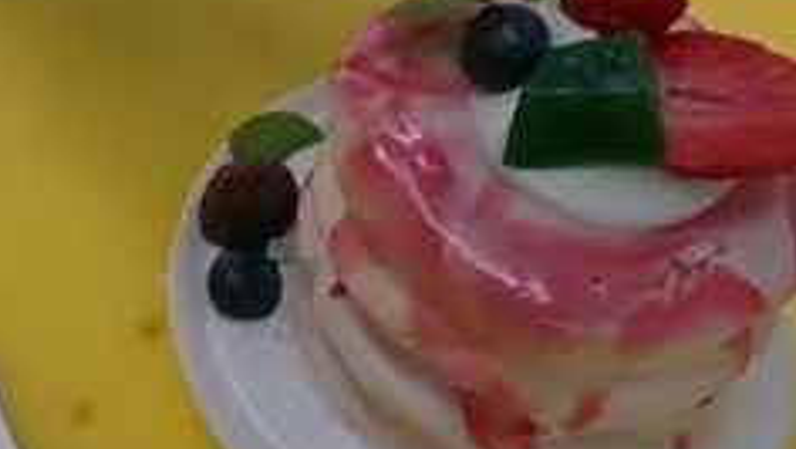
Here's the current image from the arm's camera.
Edge to edge, the pink-and-white strawberry-topped cake spans 85 mm.
The depth at the pink-and-white strawberry-topped cake is 196 mm.
